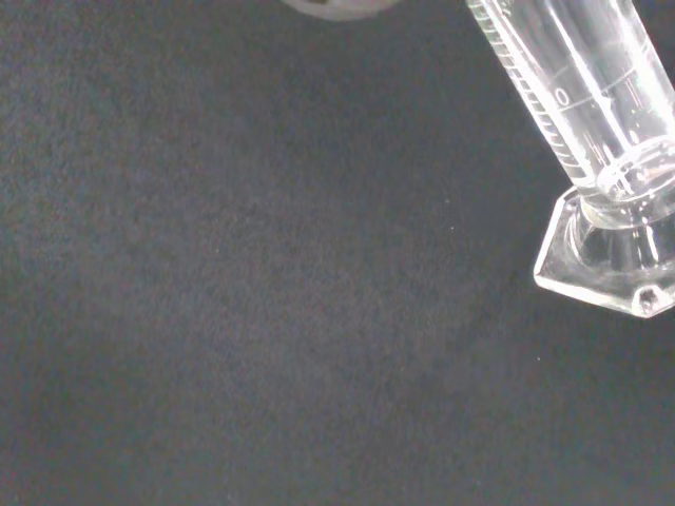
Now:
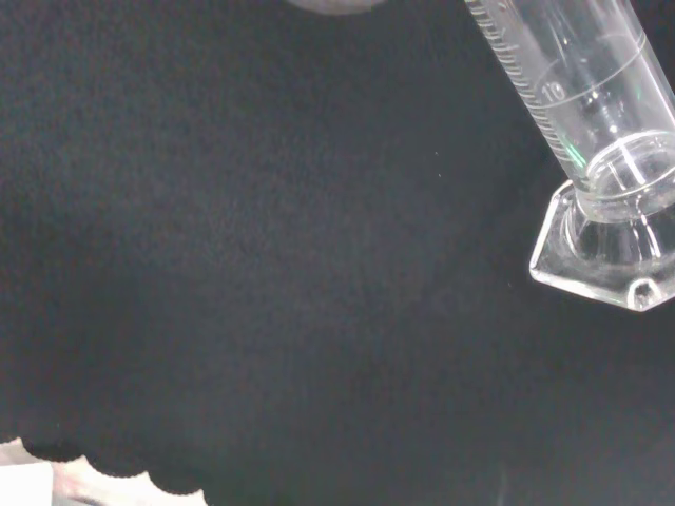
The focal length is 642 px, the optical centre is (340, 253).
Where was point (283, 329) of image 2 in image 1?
[272, 399]
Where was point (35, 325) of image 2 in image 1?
out of view
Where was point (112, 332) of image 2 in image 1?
[81, 396]
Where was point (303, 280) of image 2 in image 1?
[295, 344]
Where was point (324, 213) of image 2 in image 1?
[318, 268]
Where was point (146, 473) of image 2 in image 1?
out of view
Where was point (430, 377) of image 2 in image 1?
[445, 464]
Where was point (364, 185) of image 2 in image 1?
[363, 237]
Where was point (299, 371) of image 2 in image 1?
[291, 450]
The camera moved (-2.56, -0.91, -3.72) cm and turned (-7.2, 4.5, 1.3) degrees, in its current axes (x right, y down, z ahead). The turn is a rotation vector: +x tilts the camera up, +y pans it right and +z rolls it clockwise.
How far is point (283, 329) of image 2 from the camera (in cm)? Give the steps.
Same point in image 1: (272, 399)
Lens distortion: small
Corrected for the turn = (272, 399) rotated by (7.2, -4.5, -1.3) degrees = (225, 319)
Parallax in x = 225 - 283 = -58 px
Pixels from centre = 225 - 340 = -115 px
Depth = (focal length * move right - pixels from centre * move ahead) / parallax = (642 * (-2.56) - (-115) * (-3.72)) / (-58) = (-1643.52 - 427.8) / (-58) = -2071.32 / (-58) = 35.7 cm
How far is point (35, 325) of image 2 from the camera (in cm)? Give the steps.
Same point in image 1: out of view, so can't triangulate
Estimated depth ≈ 33.0 cm
